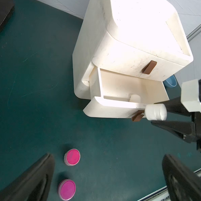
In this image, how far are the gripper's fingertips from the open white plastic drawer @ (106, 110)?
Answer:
Estimated at 14.8 cm.
